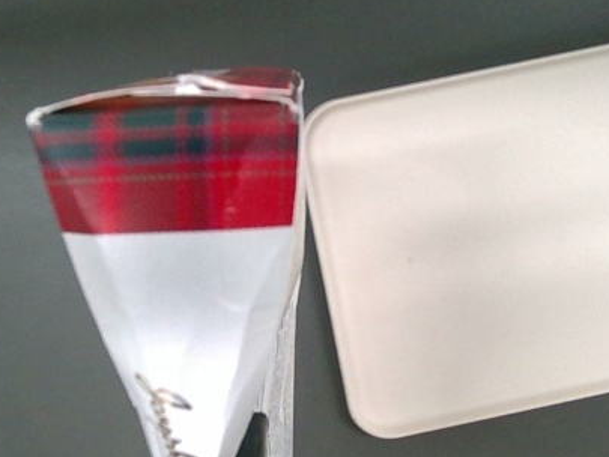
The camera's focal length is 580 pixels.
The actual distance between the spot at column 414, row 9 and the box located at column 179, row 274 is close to 38.0 cm.
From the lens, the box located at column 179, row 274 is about 9.9 cm away.
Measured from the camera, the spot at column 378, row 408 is 45.8 cm away.
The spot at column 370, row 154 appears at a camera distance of 43.5 cm.
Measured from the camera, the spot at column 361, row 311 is 44.8 cm away.
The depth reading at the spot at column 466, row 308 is 45.5 cm.
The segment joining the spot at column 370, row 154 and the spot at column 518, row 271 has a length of 14.6 cm.
